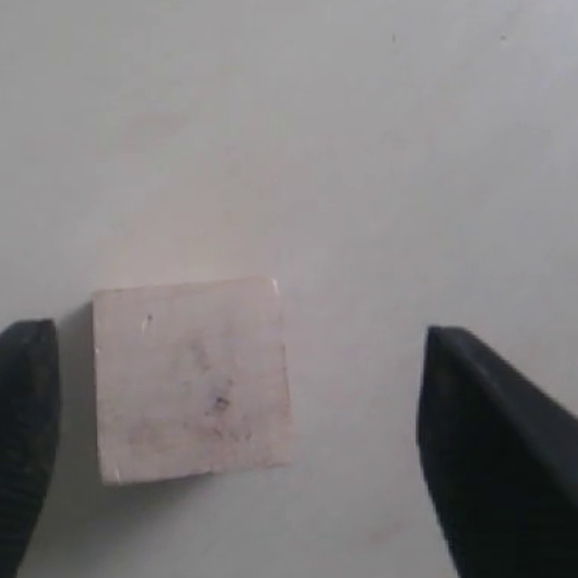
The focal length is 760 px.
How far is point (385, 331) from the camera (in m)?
0.209
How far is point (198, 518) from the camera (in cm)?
19.2
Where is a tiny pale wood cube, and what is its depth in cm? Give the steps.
Location: (190, 354)
Endpoints: (182, 285), (198, 473)
Span in pixels = sqrt((198 - 182)^2 + (473 - 285)^2) = 189 px
True span ≈ 3.7 cm
Depth = focal length * true span / span in pixels = 760 * 3.7 / 189 = 14.9 cm
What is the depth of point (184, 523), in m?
0.191
